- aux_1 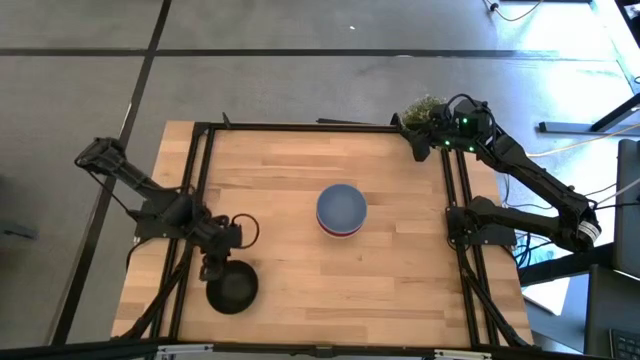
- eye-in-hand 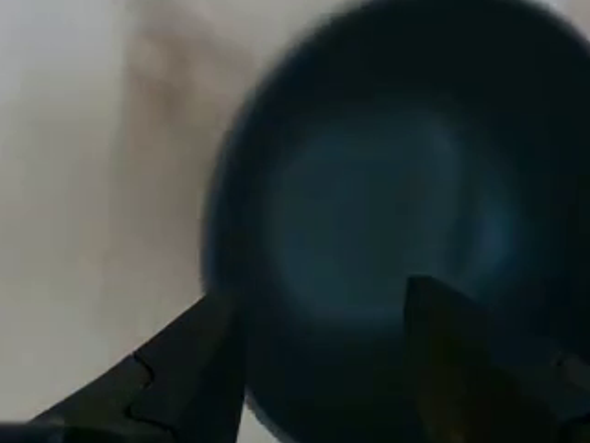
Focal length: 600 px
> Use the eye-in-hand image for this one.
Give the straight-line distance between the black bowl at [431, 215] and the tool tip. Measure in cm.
14.9 cm
